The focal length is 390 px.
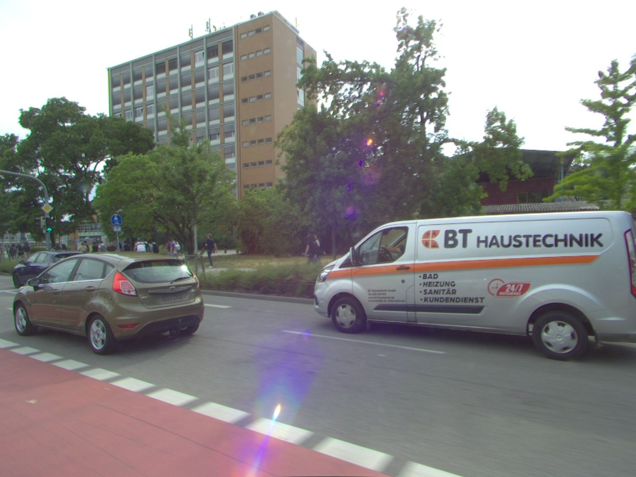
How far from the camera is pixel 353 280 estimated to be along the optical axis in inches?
272

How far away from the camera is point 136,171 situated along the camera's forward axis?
78.4 feet

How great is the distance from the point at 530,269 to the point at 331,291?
3275 mm

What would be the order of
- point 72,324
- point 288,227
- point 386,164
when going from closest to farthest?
point 72,324
point 386,164
point 288,227

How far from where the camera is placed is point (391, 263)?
258 inches

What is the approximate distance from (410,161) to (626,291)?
13100mm

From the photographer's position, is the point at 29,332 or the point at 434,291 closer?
the point at 434,291

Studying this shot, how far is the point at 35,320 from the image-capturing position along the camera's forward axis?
6.70 m

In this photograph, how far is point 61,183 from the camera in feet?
163

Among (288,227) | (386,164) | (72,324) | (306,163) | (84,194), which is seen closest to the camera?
(72,324)

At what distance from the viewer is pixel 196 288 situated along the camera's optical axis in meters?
6.13

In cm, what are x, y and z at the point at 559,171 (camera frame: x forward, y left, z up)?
(4388, -2744, 732)

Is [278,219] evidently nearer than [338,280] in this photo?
No

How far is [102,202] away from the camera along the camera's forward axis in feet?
82.5

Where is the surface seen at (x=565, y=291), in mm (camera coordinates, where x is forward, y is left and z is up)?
(5114, -3292, -672)

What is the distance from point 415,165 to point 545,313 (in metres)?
13.5

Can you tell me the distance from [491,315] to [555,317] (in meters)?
0.81

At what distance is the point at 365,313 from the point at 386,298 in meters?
0.49

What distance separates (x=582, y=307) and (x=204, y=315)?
5439mm

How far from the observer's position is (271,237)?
32299mm

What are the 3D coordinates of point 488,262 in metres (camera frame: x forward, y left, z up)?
(5.63, -2.49, -0.34)

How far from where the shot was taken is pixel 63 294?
6223 millimetres

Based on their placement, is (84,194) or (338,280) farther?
(84,194)
